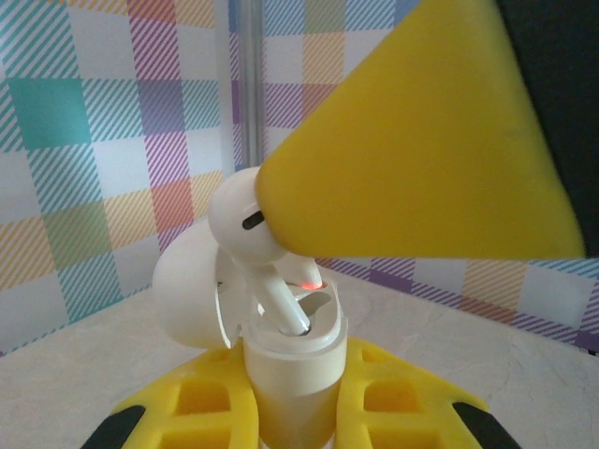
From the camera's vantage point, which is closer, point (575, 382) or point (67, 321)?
point (575, 382)

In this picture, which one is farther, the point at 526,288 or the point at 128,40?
the point at 526,288

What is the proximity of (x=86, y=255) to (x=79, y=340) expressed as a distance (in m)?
0.130

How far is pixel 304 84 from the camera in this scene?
719 millimetres

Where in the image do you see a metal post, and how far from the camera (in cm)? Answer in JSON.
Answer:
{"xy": [248, 84], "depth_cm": 75.6}

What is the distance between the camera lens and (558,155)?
0.037 meters

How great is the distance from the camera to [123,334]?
0.523 m

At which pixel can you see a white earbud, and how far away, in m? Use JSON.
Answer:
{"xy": [245, 220], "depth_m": 0.056}

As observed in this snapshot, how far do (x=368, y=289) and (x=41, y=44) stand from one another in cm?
59.6

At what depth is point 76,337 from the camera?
51.4 cm

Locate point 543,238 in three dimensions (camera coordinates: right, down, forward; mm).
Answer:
(26, 1, 38)

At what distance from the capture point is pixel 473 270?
0.636 metres

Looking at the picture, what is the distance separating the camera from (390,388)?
68 millimetres

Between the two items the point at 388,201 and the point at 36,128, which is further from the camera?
the point at 36,128

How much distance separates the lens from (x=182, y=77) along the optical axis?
648 mm

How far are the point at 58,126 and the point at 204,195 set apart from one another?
0.975ft

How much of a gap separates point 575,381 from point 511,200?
558 millimetres

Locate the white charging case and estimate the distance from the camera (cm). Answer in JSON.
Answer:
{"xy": [292, 398], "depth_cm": 6.6}

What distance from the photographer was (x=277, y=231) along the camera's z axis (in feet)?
0.181

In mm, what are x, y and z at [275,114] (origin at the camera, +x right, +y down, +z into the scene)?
(-39, -235, 776)
